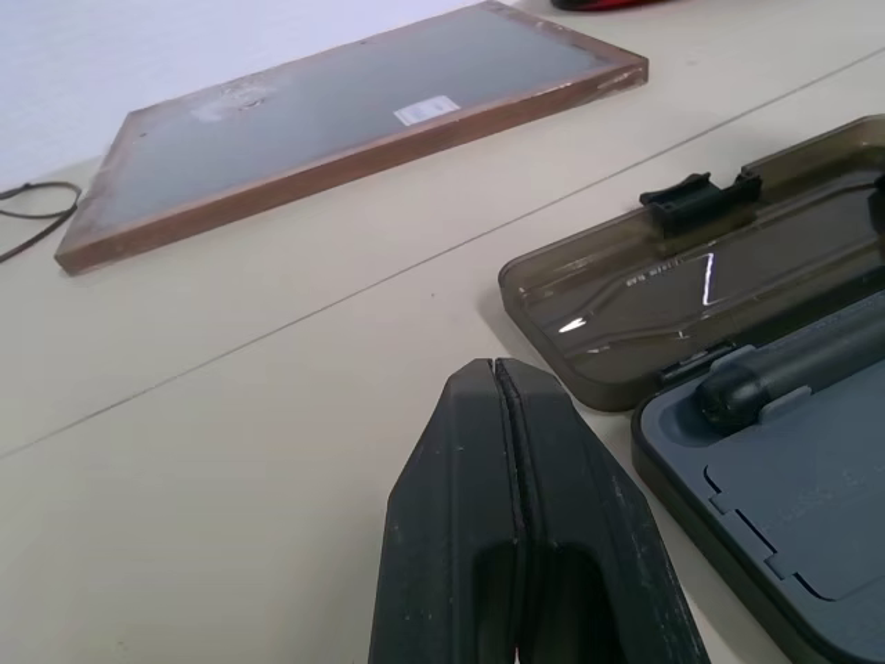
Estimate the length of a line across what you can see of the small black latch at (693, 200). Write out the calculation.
Actual size ~ 4.7 cm
Edge pixels: (653, 216), (759, 175)
Size in pixels = sqrt((759 - 653)**2 + (216 - 175)**2) = 114 px
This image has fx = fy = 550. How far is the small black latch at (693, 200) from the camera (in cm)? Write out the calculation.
Distance = focal length * actual size / size in pixels = 550 * 4.7 / 114 = 22.7 cm
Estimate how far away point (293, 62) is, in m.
0.525
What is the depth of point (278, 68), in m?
0.516
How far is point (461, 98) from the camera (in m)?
0.365
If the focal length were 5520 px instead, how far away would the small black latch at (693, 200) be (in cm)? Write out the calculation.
Distance = focal length * actual size / size in pixels = 5520 * 4.7 / 114 = 227.6 cm
